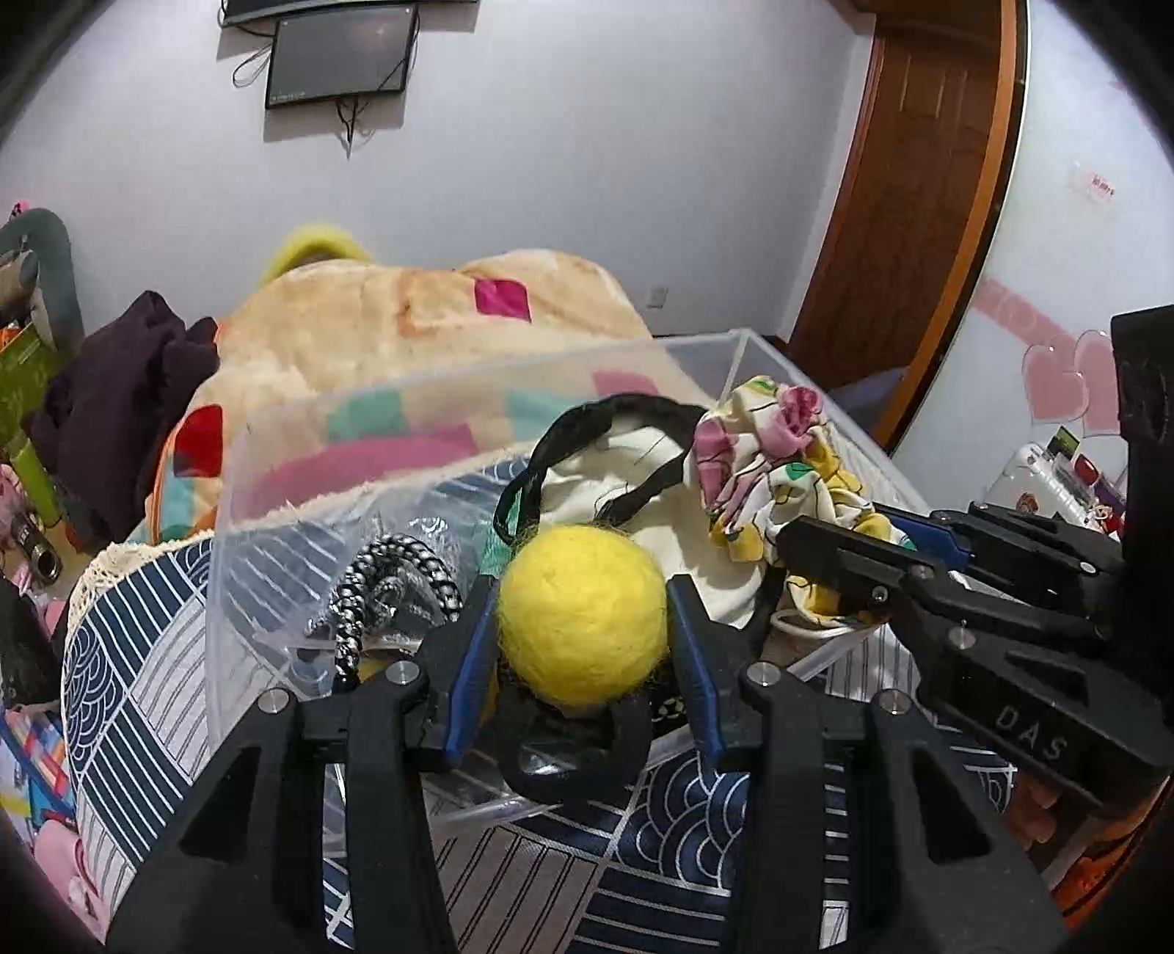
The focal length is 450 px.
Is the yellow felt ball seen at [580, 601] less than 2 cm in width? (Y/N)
N
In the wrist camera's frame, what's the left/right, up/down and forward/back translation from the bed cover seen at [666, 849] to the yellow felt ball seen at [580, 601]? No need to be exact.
left 3 cm / up 11 cm / back 2 cm
